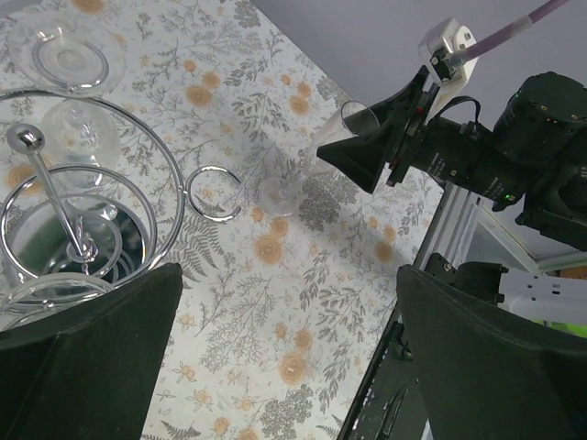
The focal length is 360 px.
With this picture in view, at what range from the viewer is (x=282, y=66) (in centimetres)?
65.7

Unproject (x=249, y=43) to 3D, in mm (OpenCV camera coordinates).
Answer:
(-83, -326, 639)

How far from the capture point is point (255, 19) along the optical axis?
2.172ft

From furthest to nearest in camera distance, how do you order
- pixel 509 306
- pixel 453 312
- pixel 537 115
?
1. pixel 509 306
2. pixel 537 115
3. pixel 453 312

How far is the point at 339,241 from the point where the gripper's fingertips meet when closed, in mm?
457

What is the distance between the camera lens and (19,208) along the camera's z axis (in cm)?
40.9

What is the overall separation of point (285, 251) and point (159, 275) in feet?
1.386

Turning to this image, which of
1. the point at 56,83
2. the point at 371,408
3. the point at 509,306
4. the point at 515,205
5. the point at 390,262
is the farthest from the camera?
the point at 515,205

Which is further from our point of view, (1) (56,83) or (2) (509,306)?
(2) (509,306)

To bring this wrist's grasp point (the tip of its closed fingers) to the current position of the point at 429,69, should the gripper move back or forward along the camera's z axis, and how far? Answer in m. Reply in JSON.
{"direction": "forward", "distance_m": 0.149}

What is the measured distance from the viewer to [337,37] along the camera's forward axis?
69.0 centimetres

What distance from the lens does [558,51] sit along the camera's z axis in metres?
0.537

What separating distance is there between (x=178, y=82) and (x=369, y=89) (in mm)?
390

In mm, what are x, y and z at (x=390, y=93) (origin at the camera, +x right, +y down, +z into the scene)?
(192, -267, 726)

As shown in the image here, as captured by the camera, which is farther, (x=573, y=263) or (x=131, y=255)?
(x=573, y=263)

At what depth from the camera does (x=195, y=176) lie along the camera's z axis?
1.697 ft

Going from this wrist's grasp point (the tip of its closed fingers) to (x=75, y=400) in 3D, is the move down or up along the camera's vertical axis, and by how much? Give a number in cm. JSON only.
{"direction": "down", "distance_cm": 2.0}

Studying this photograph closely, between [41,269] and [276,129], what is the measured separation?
0.392 m

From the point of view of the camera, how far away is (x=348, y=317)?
1.847 ft

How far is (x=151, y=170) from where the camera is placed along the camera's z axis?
491 millimetres

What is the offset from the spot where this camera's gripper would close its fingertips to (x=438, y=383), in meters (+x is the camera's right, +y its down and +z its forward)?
(0.047, 0.029, -0.043)

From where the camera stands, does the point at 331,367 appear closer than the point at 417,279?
No

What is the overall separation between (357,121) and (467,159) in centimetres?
13.2

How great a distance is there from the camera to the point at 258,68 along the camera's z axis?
24.83 inches

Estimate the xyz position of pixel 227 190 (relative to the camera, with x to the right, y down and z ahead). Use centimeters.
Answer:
(-10.2, -5.1, 53.4)

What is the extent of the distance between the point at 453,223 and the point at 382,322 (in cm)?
29.1

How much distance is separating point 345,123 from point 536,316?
0.366 metres
